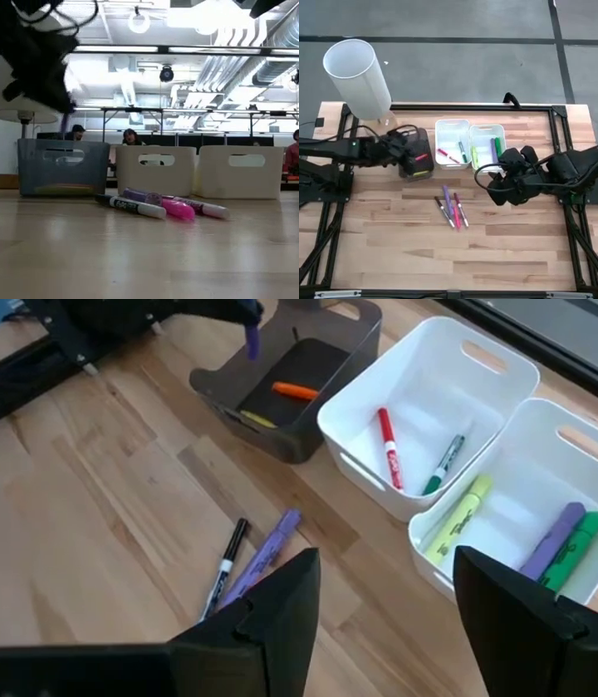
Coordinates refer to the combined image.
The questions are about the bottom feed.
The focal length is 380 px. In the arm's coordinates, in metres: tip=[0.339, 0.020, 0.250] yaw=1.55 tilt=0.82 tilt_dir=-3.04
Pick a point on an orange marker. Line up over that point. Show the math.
Orange marker: at (292, 389)
Where the gripper would land: (406, 644)
Gap right in the image ≈ -0.120 m
Gap up in the image ≈ 0.292 m
Image right, in the arm's axes = (cos(yaw), sin(yaw)) = (cos(1.55), sin(1.55)) = (0.021, 1.000)
Image up, in the arm's axes = (-sin(yaw), cos(yaw)) = (-1.000, 0.021)
Move = gap right × image right + gap up × image up = -0.120 × (0.021, 1.000) + 0.292 × (-1.000, 0.021) = (-0.295, -0.114) m
Goal = tip + move = (0.339, 0.020) + (-0.295, -0.114) = (0.044, -0.094) m
Length of the move = √((-0.295)² + (-0.114)²) = 0.316 m
Lined up before moving (within 0.02 m)? 0.316 ≥ 0.02, so no
